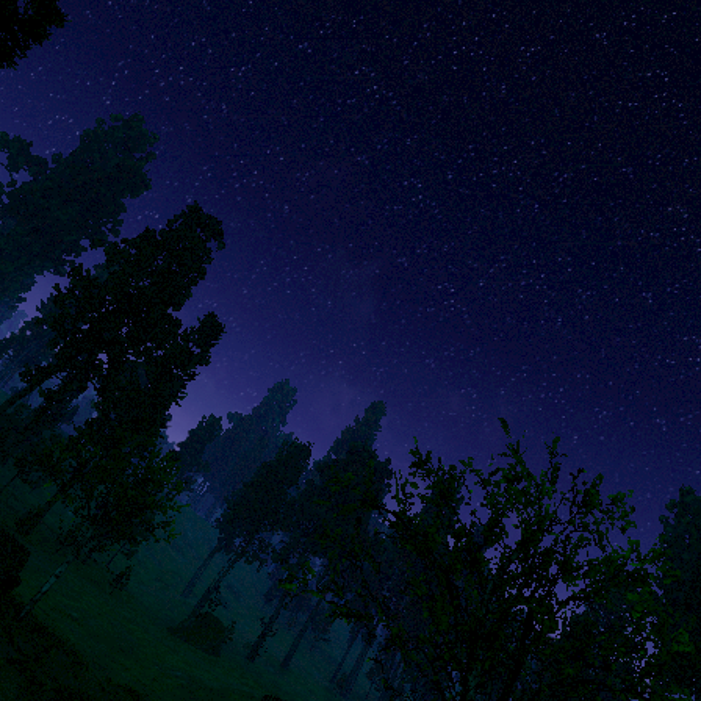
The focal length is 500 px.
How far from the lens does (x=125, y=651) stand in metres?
43.4

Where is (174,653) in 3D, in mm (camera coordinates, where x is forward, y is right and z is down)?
(53501, -16586, 29350)

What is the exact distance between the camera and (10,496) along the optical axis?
72.9 meters

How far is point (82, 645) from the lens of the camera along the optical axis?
36.9m

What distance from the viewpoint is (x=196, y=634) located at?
217 ft

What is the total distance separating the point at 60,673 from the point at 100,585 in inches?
1755

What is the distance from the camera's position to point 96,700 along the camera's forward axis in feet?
87.4

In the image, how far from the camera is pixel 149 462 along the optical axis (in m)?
32.7

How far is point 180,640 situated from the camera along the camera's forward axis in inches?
2530

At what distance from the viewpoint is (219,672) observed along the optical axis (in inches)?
2340

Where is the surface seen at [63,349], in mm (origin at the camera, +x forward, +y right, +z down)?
(53199, -27660, -357)

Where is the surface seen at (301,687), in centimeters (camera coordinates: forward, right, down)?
(8111, -661, 5091)

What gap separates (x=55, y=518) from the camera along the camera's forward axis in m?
83.1

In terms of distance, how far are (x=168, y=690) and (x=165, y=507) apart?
1701 centimetres

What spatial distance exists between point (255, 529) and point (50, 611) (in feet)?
149
